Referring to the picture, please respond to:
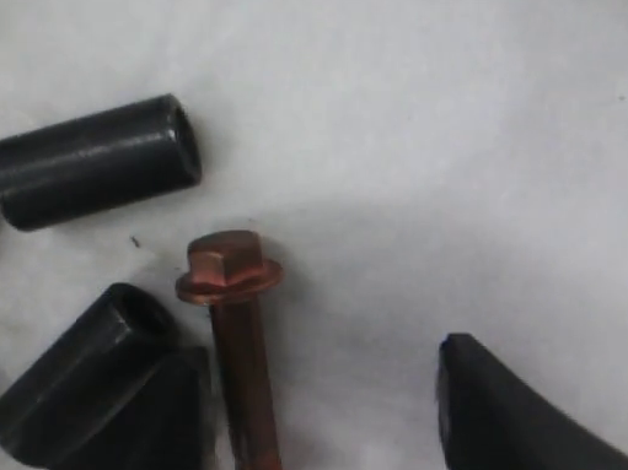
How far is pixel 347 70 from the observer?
110 millimetres

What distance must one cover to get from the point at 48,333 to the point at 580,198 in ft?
0.350

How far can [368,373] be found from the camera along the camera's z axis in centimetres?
12.2

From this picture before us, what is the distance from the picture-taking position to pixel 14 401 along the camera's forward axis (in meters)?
0.109

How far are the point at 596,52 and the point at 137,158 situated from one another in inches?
3.47

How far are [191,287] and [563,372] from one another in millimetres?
79

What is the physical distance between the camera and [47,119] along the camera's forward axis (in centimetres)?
10.9

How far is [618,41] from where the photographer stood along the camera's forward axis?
115mm

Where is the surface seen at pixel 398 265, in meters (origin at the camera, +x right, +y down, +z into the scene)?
(0.017, 0.006, 0.119)

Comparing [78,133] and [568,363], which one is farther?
[568,363]

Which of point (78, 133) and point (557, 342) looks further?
point (557, 342)

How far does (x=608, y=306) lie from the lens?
4.94 inches

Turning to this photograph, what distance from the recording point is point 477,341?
112 millimetres

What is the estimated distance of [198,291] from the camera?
0.347 feet

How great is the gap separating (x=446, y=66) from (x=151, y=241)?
0.064 meters

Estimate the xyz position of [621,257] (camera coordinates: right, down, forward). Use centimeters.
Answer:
(6.2, 0.4, 12.4)

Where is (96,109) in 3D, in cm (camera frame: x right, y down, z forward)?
(-4.0, -2.3, 11.0)

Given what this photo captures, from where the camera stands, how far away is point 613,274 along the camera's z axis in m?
0.124

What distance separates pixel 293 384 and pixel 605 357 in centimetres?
6.5

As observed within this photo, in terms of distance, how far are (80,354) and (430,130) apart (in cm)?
7.5
